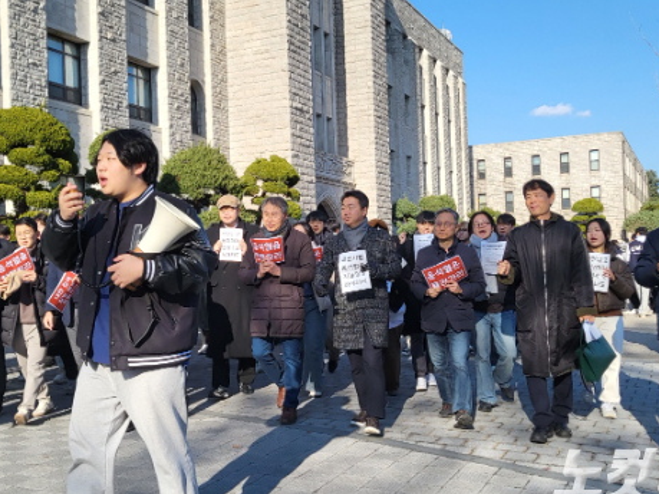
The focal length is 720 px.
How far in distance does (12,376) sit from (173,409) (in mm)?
7437

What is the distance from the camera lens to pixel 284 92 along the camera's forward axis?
88.1 ft

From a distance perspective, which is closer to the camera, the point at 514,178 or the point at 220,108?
the point at 220,108

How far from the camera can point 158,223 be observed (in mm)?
3131

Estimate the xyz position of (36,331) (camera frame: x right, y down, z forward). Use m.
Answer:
(-2.95, 0.85, 7.04)

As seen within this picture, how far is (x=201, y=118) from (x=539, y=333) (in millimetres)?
21979

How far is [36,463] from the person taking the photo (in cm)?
545

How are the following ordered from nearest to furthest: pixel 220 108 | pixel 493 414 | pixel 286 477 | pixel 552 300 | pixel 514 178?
1. pixel 286 477
2. pixel 552 300
3. pixel 493 414
4. pixel 220 108
5. pixel 514 178

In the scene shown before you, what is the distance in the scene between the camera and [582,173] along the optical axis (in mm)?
72241

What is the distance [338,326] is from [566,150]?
7080cm

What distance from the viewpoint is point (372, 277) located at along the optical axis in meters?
6.44

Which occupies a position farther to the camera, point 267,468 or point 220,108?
point 220,108

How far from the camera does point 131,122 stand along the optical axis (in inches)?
868

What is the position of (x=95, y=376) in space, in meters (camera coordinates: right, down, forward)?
(-1.14, 0.64, 3.44)

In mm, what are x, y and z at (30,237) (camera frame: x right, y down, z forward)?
(-3152, -100, 7388)

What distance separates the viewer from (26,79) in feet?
57.7

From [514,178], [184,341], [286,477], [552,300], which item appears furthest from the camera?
[514,178]

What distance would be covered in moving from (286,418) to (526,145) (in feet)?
232

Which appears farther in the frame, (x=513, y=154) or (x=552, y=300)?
(x=513, y=154)

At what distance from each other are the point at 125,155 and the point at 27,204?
11.6 metres

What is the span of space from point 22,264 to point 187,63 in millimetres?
19047

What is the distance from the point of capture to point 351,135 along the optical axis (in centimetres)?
3481

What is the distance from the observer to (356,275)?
20.7ft
